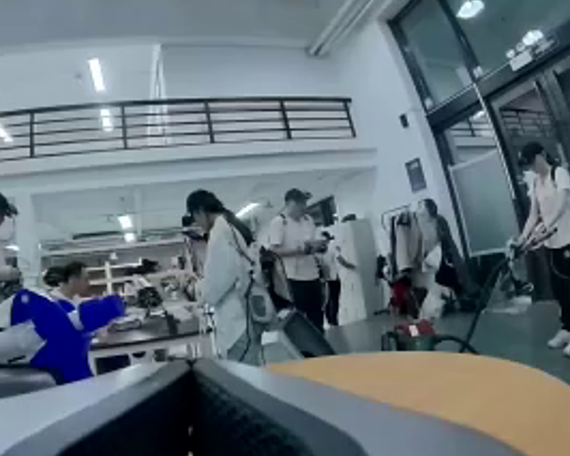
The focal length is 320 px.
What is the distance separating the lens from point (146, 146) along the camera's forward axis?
3.646 metres

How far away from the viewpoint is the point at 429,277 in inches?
153.25

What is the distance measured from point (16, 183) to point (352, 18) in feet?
17.034

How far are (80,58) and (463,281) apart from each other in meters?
5.994

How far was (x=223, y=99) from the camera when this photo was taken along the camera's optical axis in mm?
4158

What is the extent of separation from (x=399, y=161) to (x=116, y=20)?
4.385m

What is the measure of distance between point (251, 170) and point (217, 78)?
1537 mm

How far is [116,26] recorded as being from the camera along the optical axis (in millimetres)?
3526

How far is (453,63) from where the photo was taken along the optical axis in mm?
3778

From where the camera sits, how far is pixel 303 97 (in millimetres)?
4708

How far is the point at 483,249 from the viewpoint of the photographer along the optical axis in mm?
3864

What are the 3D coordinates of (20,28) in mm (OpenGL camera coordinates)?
(-3452, 2751, -2959)

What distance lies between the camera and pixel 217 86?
4.305 meters

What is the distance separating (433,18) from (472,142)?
1.689 metres

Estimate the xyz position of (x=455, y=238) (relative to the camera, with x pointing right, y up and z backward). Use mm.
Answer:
(2129, -147, -4012)

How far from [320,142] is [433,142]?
1.513 meters

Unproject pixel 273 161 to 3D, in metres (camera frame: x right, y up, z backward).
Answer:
(-0.140, 0.874, -4.241)

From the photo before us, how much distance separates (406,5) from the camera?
13.186 ft
